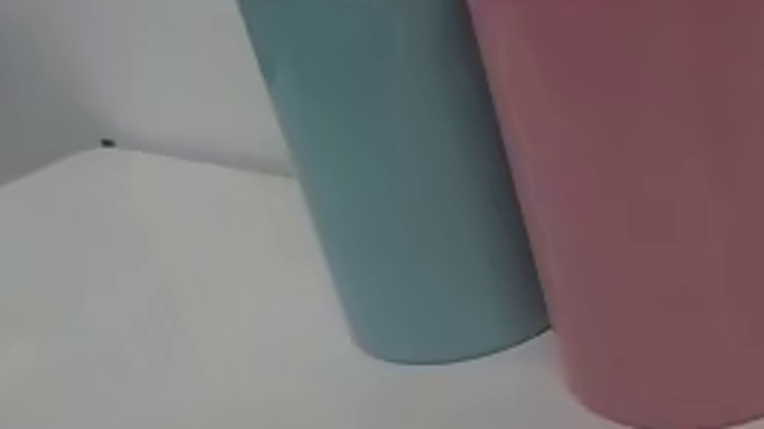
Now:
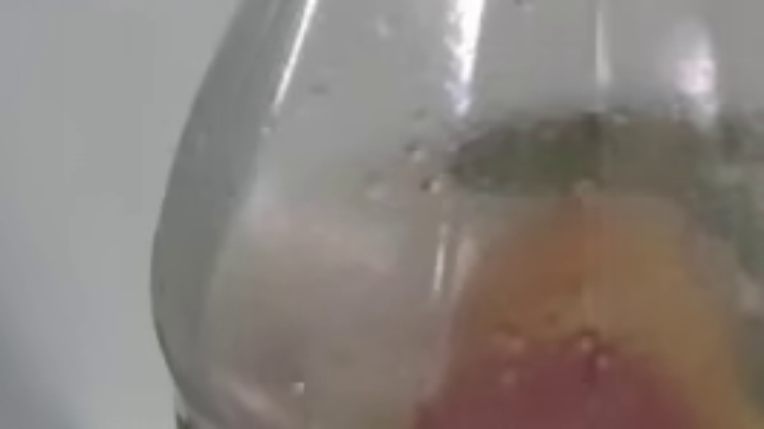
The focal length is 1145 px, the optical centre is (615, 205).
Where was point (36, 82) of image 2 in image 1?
out of view
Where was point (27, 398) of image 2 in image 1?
[50, 86]
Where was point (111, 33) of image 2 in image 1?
out of view
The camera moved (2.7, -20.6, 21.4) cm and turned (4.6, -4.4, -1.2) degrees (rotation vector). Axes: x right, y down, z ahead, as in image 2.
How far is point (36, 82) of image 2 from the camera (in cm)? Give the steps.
Same point in image 1: out of view, so can't triangulate
Estimated depth: about 70.9 cm
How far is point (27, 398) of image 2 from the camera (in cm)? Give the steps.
Same point in image 1: (50, 86)
Lens distortion: too large to triangulate
Estimated depth: about 97.6 cm
